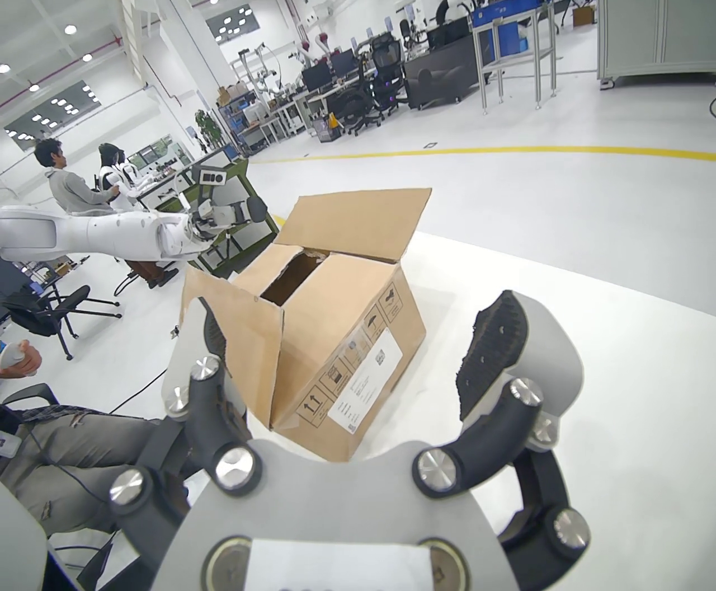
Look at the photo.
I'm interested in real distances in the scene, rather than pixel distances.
The estimated distance from the spot at (527, 221) to the spot at (618, 243) is 0.44 meters.
The estimated distance from the spot at (589, 92) to the spot at (603, 150) is 1.35 meters.
The estimated distance from the spot at (421, 88) to the spot at (601, 277) is 3.98 meters.
Of the spot at (357, 115) and the spot at (601, 277), the more remote from the camera is the spot at (357, 115).
The estimated depth of the spot at (527, 221) from the camera is 1.44 meters.
The camera is separated from the spot at (589, 92) by 2.30 meters.
The distance between the lens and the spot at (421, 88) is 3.78 meters.
Comparing how far the spot at (618, 243) and the spot at (603, 150) are from the camera, the farther is the spot at (603, 150).
